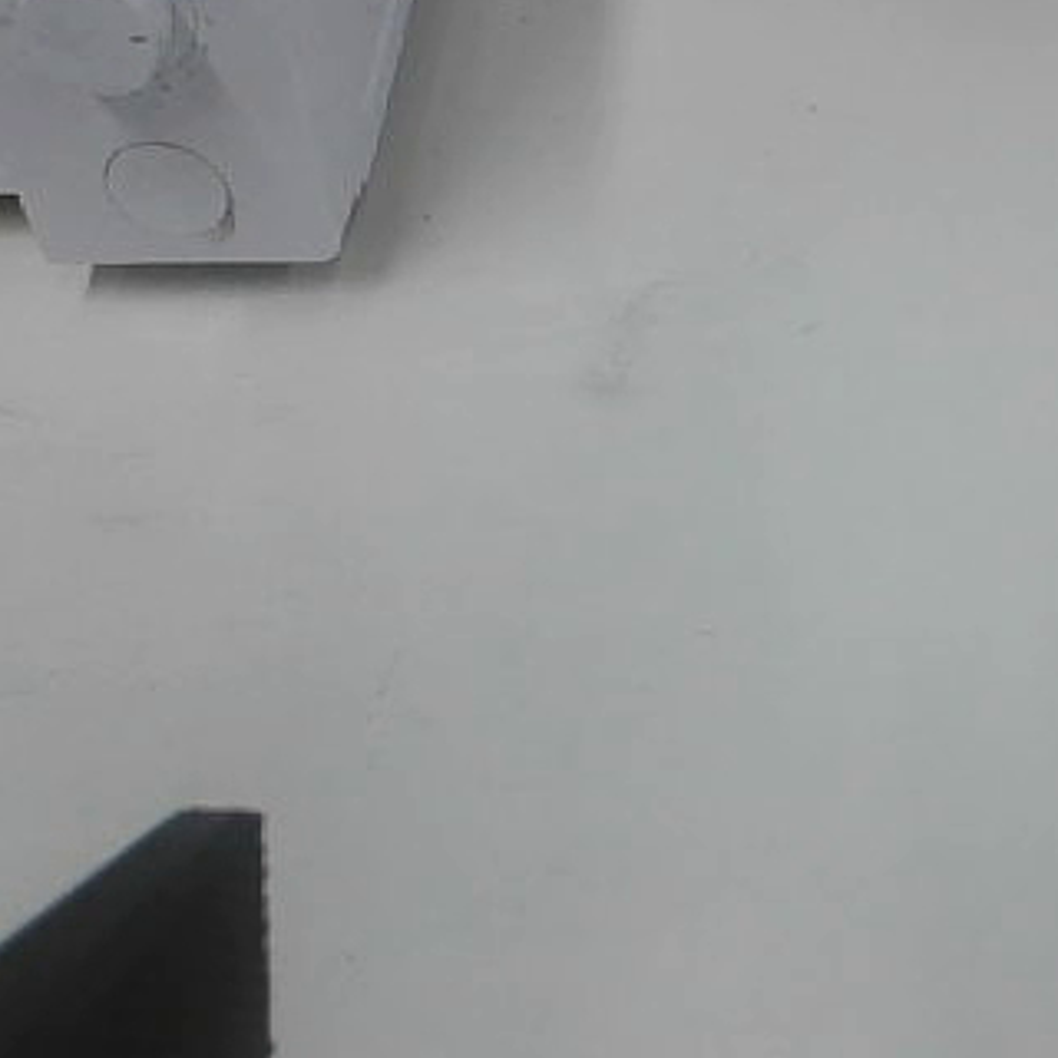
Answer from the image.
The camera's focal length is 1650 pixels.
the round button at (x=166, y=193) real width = 0.037 meters
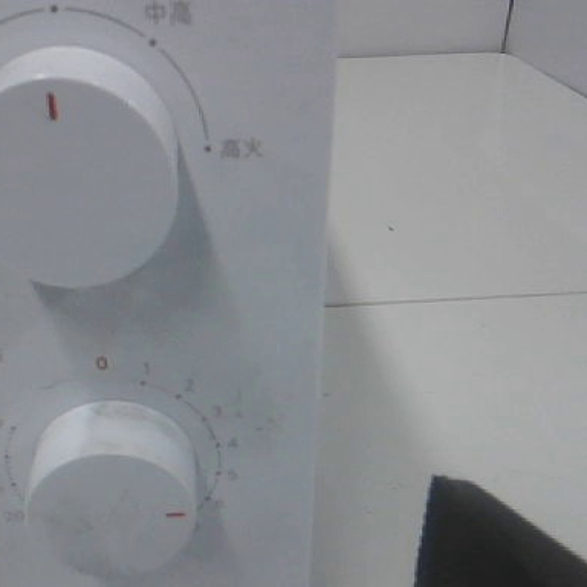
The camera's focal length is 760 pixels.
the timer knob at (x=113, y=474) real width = 0.034 meters
